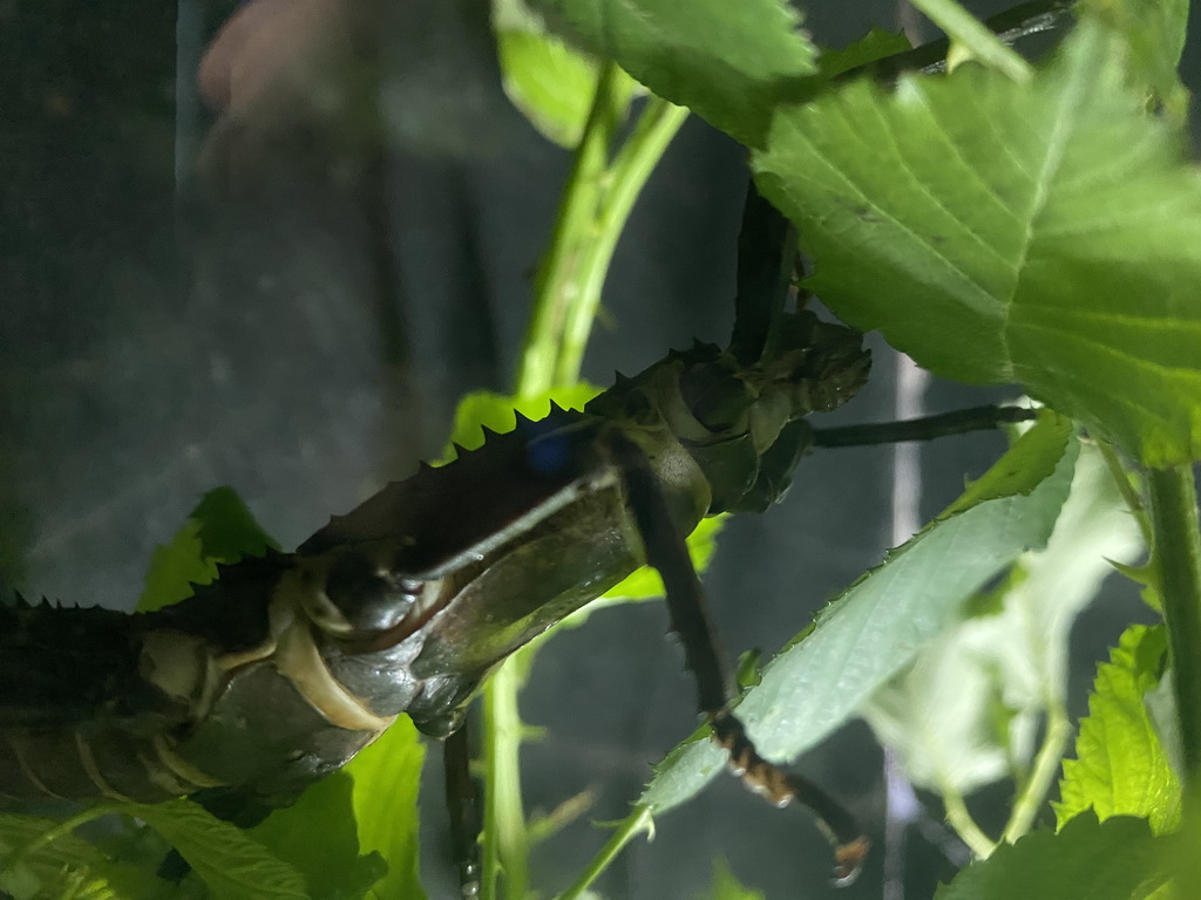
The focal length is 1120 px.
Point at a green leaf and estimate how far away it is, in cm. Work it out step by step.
Location: (873, 628)
Edges: (653, 811), (1074, 458)
Size in the image = sqrt((1074 - 653)^2 + (811 - 458)^2) = 549 px
Physical size: about 5.2 cm
Distance = focal length * physical size / size in the image = 1120 * 5.2 / 549 = 10.6 cm
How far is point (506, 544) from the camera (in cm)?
10.7
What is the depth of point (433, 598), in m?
0.11
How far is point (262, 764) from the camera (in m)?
0.12
